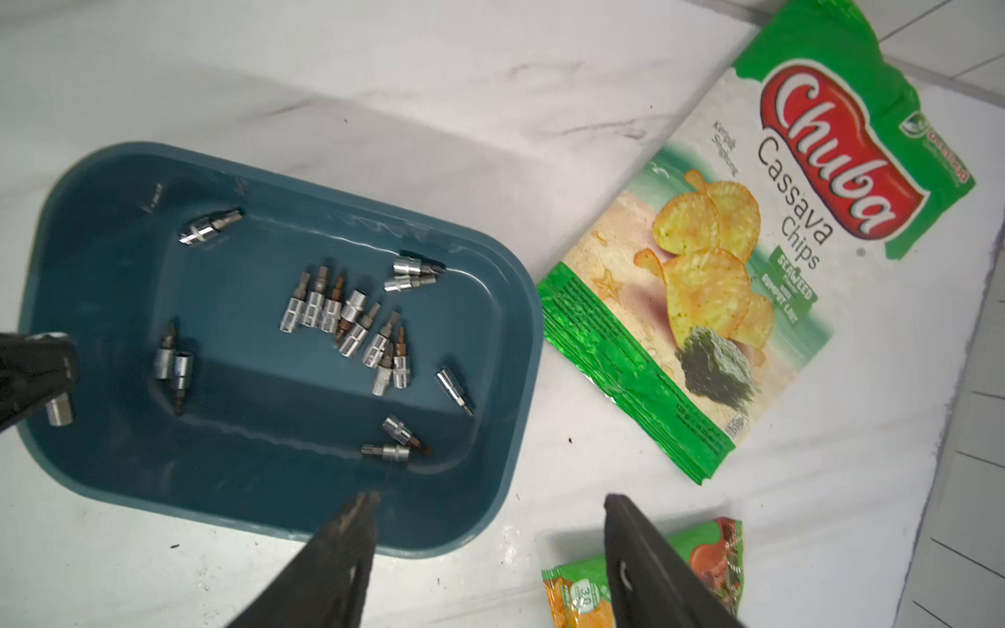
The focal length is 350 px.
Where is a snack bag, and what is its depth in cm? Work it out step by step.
Pixel: (804, 175)
Edges: (608, 395), (900, 73)
Apparent size = √((900 − 608)² + (395 − 73)²) = 435 px
Physical size ≈ 29.2 cm
Depth = focal length × physical size ÷ apparent size = 350 × 29.2 ÷ 435 = 23.5 cm
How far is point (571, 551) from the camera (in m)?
0.262
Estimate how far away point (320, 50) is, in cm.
22.8
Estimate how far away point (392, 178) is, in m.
0.236
